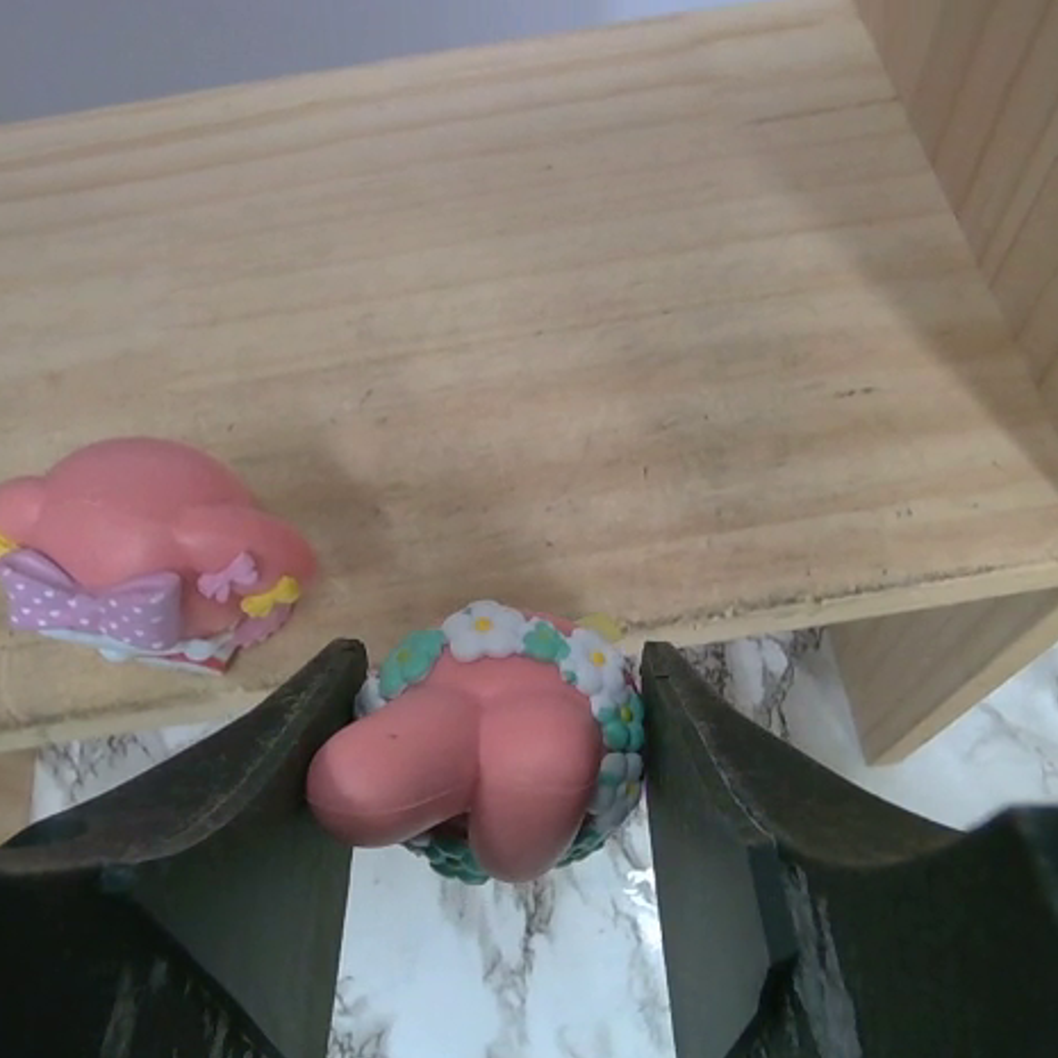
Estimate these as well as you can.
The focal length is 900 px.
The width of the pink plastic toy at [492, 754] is 4.1 centimetres.
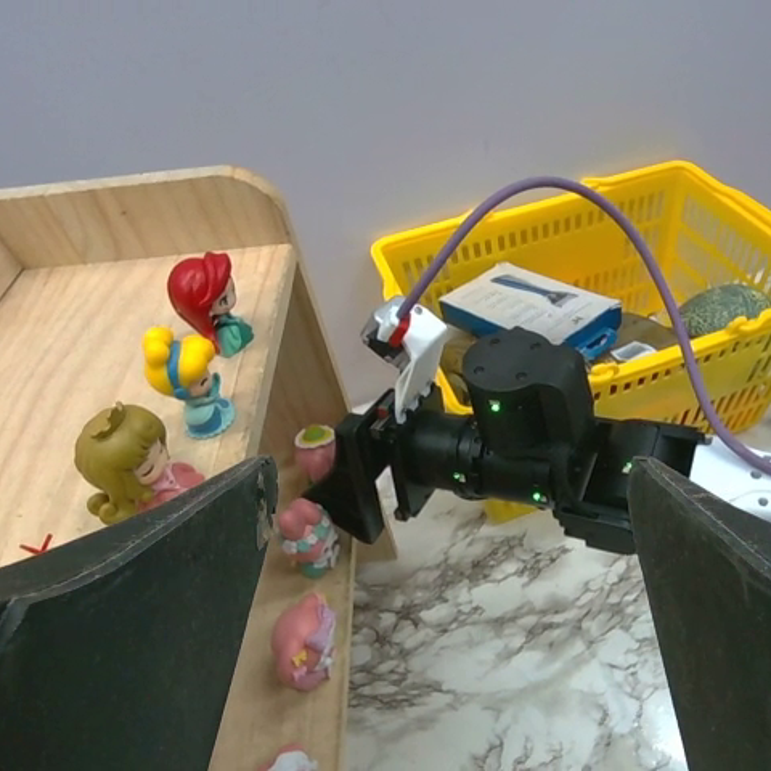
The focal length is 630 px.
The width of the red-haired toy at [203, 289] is 2.9 centimetres.
